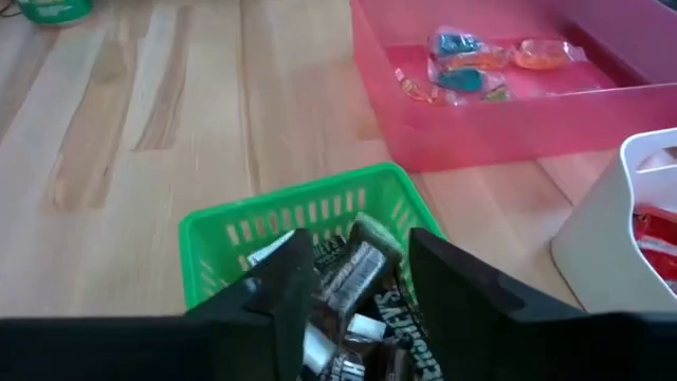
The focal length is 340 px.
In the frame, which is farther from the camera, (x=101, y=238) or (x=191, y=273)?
(x=101, y=238)

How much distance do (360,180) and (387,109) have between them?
89 millimetres

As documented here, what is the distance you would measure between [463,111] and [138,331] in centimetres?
20.7

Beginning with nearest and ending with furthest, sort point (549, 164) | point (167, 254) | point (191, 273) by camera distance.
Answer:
point (191, 273)
point (167, 254)
point (549, 164)

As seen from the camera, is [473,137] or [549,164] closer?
[473,137]

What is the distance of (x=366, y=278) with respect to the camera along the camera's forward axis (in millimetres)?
167

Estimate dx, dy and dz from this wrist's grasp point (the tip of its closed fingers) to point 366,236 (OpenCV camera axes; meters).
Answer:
(0.005, 0.006, 0.070)

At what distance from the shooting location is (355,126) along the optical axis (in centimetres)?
28.1

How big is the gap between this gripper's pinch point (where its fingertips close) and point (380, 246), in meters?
0.07

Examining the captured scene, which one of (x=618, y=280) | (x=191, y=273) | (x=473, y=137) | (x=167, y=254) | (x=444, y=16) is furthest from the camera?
(x=444, y=16)

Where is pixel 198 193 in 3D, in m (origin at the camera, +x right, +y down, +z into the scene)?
(-0.095, 0.003, 0.236)

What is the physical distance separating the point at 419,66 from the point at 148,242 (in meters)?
0.28

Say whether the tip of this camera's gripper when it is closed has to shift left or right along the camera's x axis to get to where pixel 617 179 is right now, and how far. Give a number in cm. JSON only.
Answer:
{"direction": "right", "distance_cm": 12.1}

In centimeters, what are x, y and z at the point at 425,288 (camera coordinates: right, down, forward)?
(2.4, 2.7, 9.2)

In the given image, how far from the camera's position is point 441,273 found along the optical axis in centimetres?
8.2

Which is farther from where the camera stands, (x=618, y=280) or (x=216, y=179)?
(x=216, y=179)

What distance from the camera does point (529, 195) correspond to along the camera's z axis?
9.59 inches

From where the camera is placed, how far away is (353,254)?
6.83 inches

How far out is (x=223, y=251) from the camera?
174 mm

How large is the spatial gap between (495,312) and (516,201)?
0.20m

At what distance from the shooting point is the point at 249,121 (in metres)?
0.28

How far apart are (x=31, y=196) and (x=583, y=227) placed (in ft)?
1.12

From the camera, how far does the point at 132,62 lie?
0.33 metres

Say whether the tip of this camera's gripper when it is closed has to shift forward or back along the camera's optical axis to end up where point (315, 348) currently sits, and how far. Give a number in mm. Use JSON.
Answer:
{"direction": "forward", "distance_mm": 34}

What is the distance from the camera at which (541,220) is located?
0.23 meters

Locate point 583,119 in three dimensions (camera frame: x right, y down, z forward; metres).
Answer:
(0.168, -0.047, 0.232)

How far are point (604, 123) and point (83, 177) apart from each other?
369 mm
